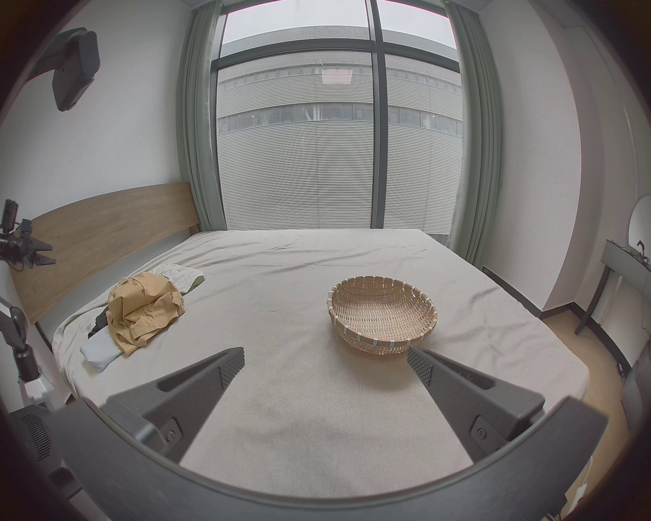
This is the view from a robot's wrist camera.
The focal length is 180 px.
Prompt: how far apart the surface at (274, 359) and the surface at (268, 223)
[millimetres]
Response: The 3D distance between the surface at (274, 359) and the surface at (268, 223) comes to 1346 mm.

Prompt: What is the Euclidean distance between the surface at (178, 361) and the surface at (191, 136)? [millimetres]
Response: Going straight from the surface at (178, 361) to the surface at (191, 136) covers 1639 mm.

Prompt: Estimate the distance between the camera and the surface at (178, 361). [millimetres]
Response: The surface at (178, 361) is at a depth of 318 mm.

